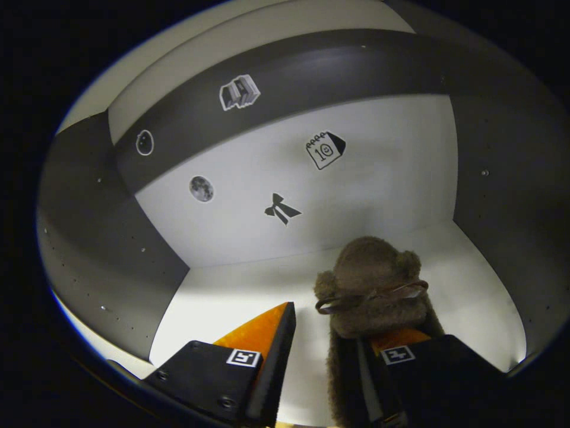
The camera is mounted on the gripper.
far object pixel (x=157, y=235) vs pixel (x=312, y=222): pixel (x=157, y=235)
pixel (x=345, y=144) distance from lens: 7.4 inches
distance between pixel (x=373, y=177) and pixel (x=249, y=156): 5.8 inches
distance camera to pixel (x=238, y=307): 9.1 inches
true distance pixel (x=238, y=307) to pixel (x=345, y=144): 10.6 inches
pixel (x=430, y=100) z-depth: 5.1 inches
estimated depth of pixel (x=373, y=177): 7.9 inches
